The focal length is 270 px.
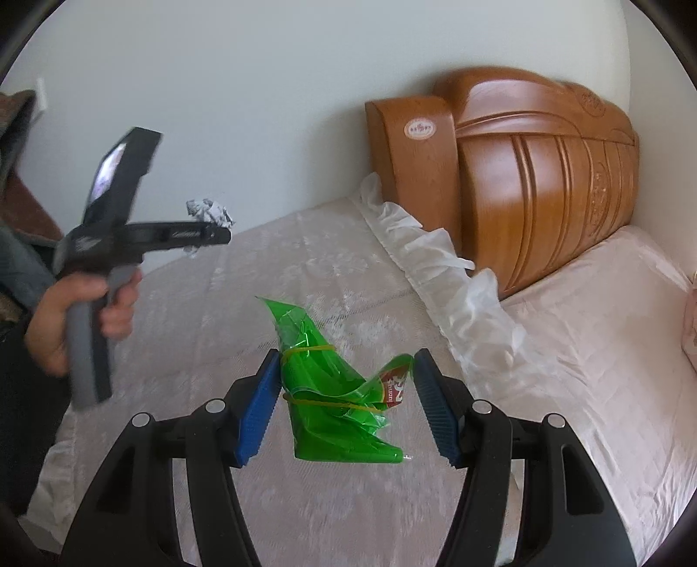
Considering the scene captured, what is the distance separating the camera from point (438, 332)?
27.4cm

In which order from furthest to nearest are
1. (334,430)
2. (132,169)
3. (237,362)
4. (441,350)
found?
(237,362) > (441,350) > (132,169) > (334,430)

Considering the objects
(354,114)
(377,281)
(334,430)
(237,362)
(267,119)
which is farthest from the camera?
(354,114)

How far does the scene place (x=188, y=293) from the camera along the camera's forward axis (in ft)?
1.291

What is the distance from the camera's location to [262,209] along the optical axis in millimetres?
492

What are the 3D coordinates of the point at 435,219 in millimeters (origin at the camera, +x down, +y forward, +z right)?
(-127, 471, 162)

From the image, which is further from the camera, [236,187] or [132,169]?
[236,187]

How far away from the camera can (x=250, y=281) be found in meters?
0.385

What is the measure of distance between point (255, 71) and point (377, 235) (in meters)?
0.355

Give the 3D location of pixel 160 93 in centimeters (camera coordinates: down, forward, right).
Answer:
(-33.2, 28.1, -32.0)

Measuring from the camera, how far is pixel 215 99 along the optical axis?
0.332 metres

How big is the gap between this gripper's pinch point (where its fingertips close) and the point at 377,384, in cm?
2.2

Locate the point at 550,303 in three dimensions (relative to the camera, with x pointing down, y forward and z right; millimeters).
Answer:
(45, 607, 577)

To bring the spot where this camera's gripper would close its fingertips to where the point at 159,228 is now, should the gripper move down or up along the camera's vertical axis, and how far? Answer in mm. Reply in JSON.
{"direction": "up", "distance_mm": 82}

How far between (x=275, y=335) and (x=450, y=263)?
234 millimetres

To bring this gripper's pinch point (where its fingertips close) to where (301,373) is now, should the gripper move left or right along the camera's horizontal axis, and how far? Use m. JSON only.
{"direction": "left", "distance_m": 0.021}

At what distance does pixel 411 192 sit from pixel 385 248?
130 mm

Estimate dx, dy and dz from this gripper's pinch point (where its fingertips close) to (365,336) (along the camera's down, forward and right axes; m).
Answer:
(0.016, 0.158, 0.017)

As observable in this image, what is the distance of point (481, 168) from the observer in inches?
16.62

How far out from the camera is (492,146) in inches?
16.32

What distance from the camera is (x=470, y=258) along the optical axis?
51.8 centimetres

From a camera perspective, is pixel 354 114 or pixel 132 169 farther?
pixel 354 114

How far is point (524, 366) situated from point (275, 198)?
484 mm

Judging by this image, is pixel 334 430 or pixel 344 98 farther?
pixel 344 98

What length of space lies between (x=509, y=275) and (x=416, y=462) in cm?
55.2

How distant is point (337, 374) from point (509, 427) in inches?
2.92

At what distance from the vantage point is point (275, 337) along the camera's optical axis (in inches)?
11.94
